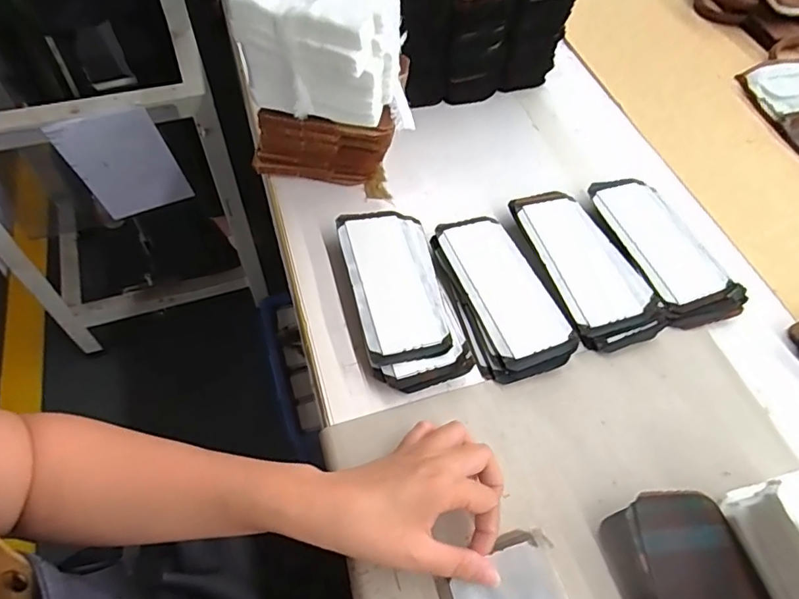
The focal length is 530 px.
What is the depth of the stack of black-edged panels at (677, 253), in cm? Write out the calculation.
Opposite edges: (595, 182), (721, 320)
Actual size ≈ 19.0 cm
Size in pixels = sqrt((721 - 595)^2 + (320 - 182)^2) = 187 px
Distance = focal length * actual size / size in pixels = 530 * 19.0 / 187 = 53.9 cm
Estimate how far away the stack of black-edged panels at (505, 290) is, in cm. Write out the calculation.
Opposite edges: (475, 218), (537, 374)
Actual size ≈ 15.7 cm
Size in pixels = sqrt((537 - 475)^2 + (374 - 218)^2) = 168 px
Distance = focal length * actual size / size in pixels = 530 * 15.7 / 168 = 49.5 cm
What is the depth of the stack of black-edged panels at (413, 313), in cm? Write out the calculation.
Opposite edges: (373, 212), (431, 386)
Actual size ≈ 16.9 cm
Size in pixels = sqrt((431 - 373)^2 + (386 - 212)^2) = 183 px
Distance = focal length * actual size / size in pixels = 530 * 16.9 / 183 = 48.9 cm
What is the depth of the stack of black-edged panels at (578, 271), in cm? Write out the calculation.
Opposite edges: (549, 192), (633, 343)
Actual size ≈ 17.1 cm
Size in pixels = sqrt((633 - 549)^2 + (343 - 192)^2) = 173 px
Distance = focal length * actual size / size in pixels = 530 * 17.1 / 173 = 52.4 cm
